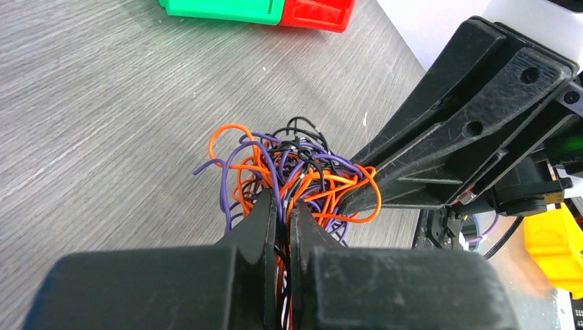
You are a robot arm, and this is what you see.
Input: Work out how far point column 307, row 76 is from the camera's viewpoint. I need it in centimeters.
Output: about 36.2 centimeters
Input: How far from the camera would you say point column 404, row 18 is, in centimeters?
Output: about 59.1 centimeters
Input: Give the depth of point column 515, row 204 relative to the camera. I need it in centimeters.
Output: about 38.3 centimeters
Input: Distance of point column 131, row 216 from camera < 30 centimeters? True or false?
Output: true
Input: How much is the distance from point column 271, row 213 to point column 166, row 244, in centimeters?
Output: about 13.0 centimeters
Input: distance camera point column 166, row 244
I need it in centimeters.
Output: about 20.8 centimeters
